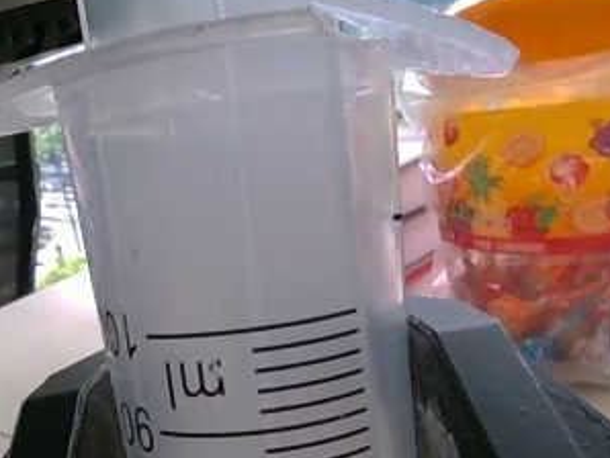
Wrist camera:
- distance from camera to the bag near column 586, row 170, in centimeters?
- 43.8 centimeters
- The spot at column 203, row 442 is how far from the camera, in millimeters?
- 80 millimeters
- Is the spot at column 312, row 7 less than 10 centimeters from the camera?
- yes
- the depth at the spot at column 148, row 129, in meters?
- 0.078 meters
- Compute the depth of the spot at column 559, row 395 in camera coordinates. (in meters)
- 0.078 meters
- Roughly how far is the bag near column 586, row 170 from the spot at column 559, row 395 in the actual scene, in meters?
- 0.381 meters
